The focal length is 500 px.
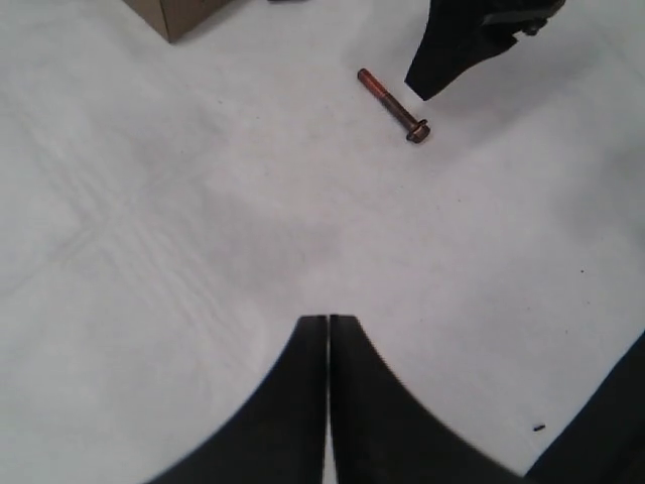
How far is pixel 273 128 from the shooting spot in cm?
36.9

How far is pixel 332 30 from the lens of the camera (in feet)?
1.314

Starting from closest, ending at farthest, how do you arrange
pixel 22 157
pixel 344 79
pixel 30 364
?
pixel 30 364 < pixel 22 157 < pixel 344 79

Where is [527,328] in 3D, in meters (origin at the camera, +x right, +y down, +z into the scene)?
(0.143, 0.075, 0.350)

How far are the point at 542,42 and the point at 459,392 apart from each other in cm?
29.7

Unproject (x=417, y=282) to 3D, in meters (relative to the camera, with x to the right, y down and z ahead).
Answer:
(0.066, 0.044, 0.350)

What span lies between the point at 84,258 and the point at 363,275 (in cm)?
18.4

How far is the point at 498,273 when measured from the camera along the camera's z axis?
359 mm

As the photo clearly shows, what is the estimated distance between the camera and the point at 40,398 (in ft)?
0.974

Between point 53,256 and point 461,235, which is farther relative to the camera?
point 461,235

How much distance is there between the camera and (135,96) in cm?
36.1

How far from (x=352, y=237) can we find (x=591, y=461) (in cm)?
21.4

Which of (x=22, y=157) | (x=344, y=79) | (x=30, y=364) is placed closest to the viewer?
(x=30, y=364)

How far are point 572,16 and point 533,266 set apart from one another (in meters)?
0.233

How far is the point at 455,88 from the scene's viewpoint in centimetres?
40.1

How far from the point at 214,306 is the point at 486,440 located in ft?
0.645

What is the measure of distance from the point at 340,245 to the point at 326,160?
65 millimetres

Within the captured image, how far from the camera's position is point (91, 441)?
0.294m

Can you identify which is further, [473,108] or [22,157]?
[473,108]

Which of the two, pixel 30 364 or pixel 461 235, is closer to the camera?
pixel 30 364

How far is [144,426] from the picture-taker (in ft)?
0.985

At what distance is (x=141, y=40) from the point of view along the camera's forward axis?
374 mm

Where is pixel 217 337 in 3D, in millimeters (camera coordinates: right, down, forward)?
(-68, 75, 321)
